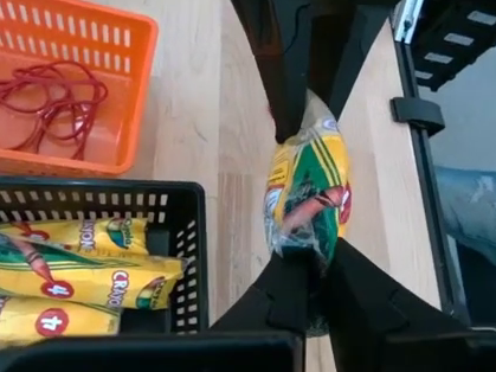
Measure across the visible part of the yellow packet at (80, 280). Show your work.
Actual span ≈ 2.5 cm
Endpoints: (78, 301), (85, 252)
Span in pixels = √((85 − 78)² + (301 − 252)²) = 49 px
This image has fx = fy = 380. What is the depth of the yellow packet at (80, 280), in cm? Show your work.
Depth = focal length × actual span ÷ span in pixels = 380 × 2.5 ÷ 49 = 19.4 cm
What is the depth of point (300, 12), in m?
0.134
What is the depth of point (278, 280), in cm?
7.8
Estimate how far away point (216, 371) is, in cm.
3.6
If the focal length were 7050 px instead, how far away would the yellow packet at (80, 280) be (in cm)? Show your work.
Depth = focal length × actual span ÷ span in pixels = 7050 × 2.5 ÷ 49 = 359.7 cm
